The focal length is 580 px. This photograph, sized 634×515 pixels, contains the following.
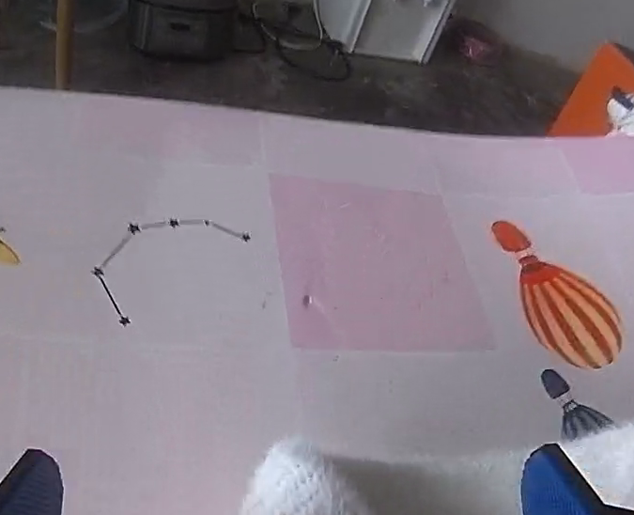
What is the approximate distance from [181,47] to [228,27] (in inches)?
4.28

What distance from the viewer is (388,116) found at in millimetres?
1253

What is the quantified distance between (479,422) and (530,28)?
69.74 inches

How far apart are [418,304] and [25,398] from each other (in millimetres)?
166

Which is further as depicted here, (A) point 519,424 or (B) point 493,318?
(B) point 493,318

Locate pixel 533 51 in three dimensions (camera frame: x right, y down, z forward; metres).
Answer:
(0.720, -0.689, 1.736)

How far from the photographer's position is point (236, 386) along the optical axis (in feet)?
0.665

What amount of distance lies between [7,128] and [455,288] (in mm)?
229

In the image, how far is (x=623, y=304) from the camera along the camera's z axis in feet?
0.933

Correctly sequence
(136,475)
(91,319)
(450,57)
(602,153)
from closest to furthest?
(136,475), (91,319), (602,153), (450,57)

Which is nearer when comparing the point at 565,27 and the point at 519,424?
the point at 519,424

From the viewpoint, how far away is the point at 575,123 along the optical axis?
85.9 centimetres

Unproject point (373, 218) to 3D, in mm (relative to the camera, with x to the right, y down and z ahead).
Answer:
(27, -19, 280)

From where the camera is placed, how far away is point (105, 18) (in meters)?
1.181

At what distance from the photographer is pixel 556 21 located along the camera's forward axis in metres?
1.662

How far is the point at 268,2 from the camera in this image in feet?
4.776

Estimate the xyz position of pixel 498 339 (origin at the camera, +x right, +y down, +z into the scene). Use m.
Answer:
(0.083, 0.037, 0.253)

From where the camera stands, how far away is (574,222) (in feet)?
1.040

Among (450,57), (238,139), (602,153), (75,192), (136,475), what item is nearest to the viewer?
(136,475)

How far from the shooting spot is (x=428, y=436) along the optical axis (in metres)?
0.212

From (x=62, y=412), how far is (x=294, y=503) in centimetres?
9.7

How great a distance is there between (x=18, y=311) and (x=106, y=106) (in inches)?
5.20

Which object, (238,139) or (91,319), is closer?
(91,319)
